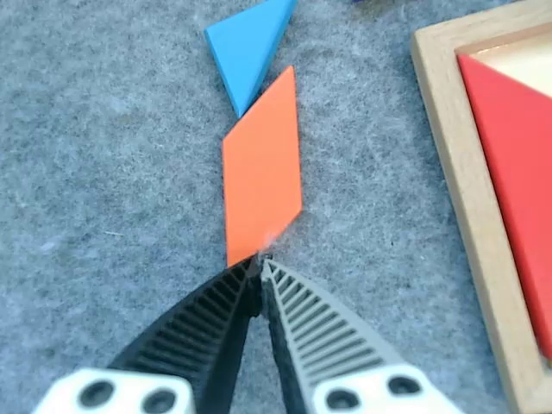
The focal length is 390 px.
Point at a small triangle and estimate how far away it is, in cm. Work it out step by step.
Location: (248, 45)
Endpoints: (204, 32), (272, 61)
Size in pixels = sqrt((272 - 204)^2 + (61 - 32)^2) = 74 px
Actual size ≈ 2.5 cm
Depth = focal length * actual size / size in pixels = 390 * 2.5 / 74 = 13.2 cm
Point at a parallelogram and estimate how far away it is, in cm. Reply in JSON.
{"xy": [260, 168], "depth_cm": 12.4}
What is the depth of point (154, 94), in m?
0.139
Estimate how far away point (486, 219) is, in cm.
11.6
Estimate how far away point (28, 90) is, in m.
0.144
